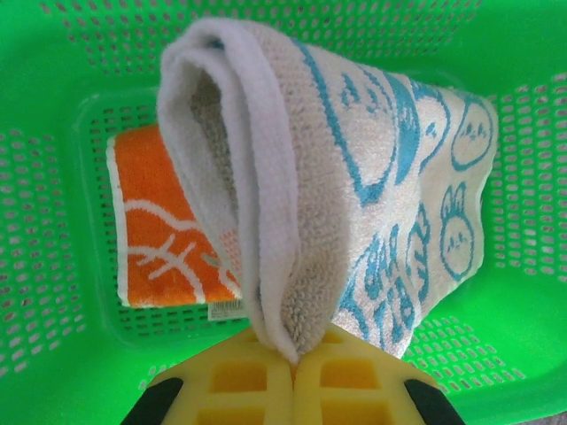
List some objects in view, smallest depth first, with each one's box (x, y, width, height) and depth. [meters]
1. green plastic basket: [0, 0, 567, 425], 0.211 m
2. orange towel: [107, 125, 133, 182], 0.234 m

